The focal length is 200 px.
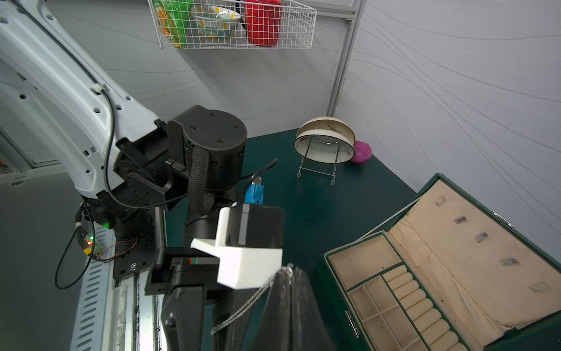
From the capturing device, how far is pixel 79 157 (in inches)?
11.30

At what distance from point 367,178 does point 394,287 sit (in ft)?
1.236

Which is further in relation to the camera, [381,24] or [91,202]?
[381,24]

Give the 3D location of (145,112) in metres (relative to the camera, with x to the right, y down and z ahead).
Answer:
(-0.164, -0.063, 0.227)

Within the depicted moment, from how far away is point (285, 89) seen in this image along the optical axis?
2.491ft

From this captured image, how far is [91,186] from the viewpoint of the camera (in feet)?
1.019

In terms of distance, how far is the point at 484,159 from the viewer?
0.504 meters

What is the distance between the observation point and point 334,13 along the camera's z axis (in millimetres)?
663

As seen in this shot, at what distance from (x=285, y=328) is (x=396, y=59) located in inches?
30.85

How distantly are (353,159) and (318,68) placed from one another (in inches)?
14.33

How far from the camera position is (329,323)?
1.240 ft

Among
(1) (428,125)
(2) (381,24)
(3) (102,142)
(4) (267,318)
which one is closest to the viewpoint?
(4) (267,318)

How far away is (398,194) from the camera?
66.6cm

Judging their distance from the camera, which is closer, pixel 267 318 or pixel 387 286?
pixel 267 318

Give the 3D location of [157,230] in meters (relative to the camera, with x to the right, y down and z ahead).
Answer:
(-0.301, 0.127, 0.454)

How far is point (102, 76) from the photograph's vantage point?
0.219 meters

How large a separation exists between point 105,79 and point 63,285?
1.252 ft

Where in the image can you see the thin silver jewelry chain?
(244,307)
